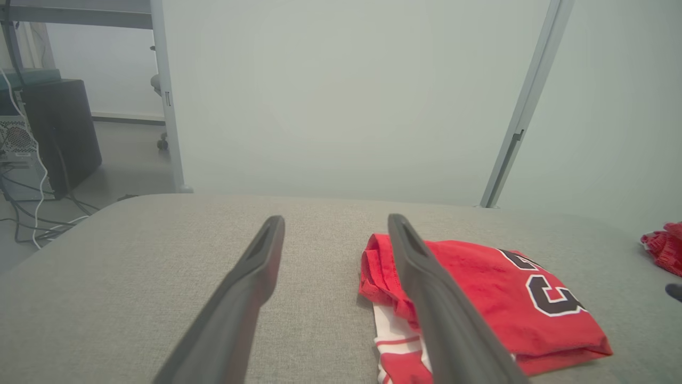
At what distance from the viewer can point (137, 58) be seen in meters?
2.213

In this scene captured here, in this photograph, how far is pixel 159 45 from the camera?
0.605 meters

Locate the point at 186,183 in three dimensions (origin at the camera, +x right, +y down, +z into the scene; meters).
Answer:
(-0.460, -0.063, 0.764)

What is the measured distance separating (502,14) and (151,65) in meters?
2.735

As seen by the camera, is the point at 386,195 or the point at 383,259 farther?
the point at 386,195

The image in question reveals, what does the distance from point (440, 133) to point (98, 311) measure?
811 millimetres

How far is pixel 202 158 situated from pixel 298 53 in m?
0.394

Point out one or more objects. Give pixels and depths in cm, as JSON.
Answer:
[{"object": "garment", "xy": [495, 299], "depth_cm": 24.8}]

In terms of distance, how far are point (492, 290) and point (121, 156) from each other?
2.251 m

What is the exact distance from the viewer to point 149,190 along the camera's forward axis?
1375 millimetres

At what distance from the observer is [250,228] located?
0.373 m

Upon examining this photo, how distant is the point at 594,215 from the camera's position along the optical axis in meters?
0.936

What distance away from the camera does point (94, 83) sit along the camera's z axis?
2.245 metres

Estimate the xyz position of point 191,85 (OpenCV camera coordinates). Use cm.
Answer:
(-38.6, -30.7, 65.6)

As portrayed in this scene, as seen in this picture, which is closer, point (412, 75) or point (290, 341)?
point (290, 341)

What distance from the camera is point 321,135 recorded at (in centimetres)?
73.9

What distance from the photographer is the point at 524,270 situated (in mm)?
268

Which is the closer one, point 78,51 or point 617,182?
point 617,182
